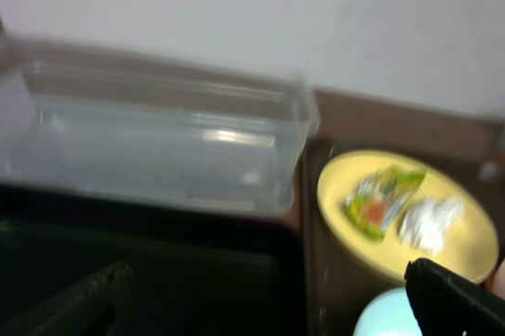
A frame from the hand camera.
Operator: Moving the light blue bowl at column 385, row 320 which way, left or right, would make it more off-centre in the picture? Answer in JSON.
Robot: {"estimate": "right"}
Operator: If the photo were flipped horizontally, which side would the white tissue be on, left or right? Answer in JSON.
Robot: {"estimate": "left"}
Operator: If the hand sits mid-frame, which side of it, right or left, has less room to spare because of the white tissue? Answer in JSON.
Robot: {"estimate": "right"}
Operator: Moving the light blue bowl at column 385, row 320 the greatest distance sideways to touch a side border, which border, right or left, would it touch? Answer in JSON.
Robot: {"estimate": "left"}
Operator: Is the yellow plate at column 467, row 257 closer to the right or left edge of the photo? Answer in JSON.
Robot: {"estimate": "right"}
